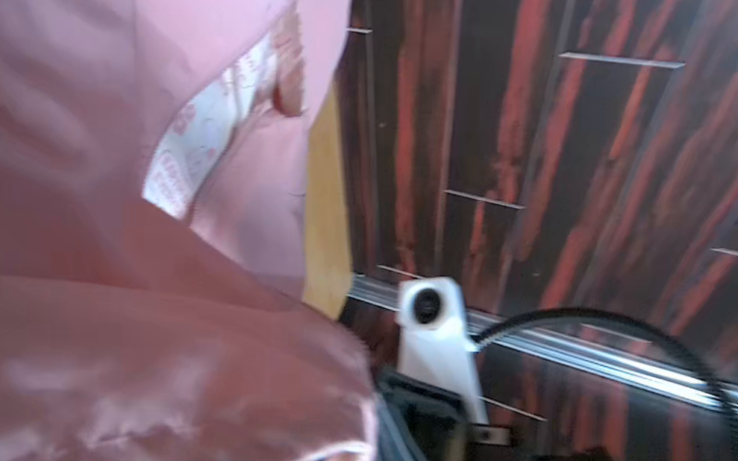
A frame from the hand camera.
the surface at (428, 202) depth = 823 millimeters.
far object the surface at (383, 155) vs the surface at (603, 102) = The surface at (383, 155).
Euclidean the surface at (383, 155)–the surface at (603, 102) = 293 millimeters.
closer one (the surface at (438, 330), the surface at (633, 140)) = The surface at (438, 330).
